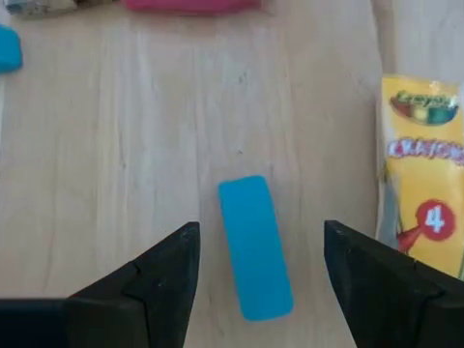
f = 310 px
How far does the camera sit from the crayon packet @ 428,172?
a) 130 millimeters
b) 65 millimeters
a)
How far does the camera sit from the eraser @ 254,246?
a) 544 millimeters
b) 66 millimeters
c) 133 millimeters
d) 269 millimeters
c)
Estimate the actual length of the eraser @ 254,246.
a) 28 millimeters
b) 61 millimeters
b)
